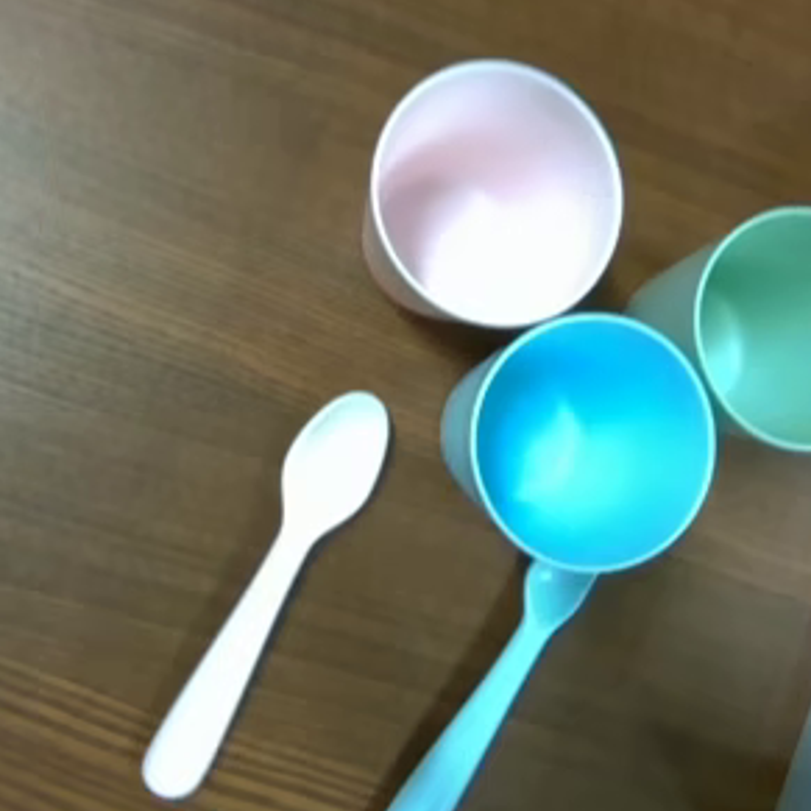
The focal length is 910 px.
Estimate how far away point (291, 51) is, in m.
0.340
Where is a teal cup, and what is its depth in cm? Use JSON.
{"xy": [781, 307], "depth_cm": 34.0}
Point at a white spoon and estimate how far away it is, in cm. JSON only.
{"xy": [330, 461], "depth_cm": 33.0}
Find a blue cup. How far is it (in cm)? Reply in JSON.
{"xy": [578, 433], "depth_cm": 34.2}
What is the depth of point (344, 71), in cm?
34.3
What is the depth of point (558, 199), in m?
0.304
